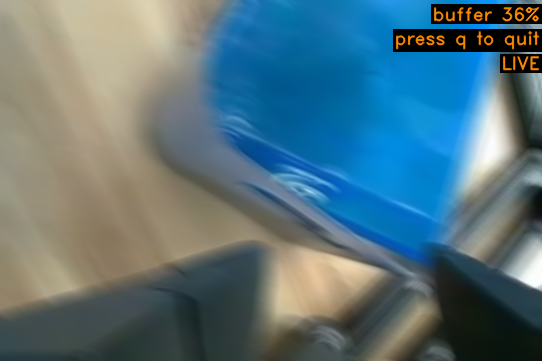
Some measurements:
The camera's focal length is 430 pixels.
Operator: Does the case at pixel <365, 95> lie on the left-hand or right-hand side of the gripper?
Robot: right
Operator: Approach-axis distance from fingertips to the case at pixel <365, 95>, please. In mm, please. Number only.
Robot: 107
